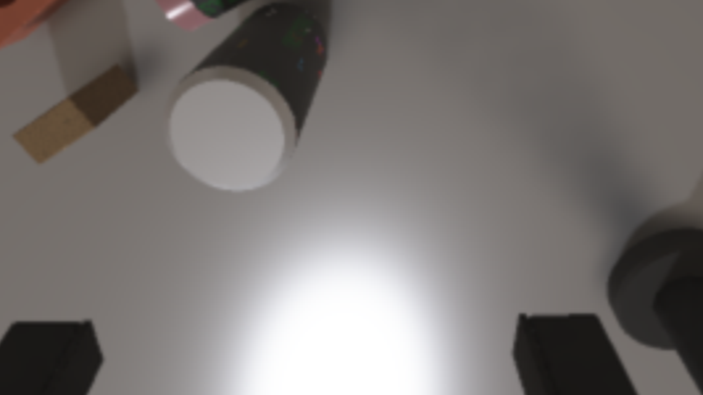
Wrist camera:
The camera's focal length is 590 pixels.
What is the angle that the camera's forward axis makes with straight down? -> Roughly 29°.
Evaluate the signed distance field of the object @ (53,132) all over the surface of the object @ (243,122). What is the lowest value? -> Roughly 7 centimetres.
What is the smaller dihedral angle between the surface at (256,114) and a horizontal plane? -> Roughly 1°.
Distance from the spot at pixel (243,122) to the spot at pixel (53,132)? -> Roughly 15 centimetres.
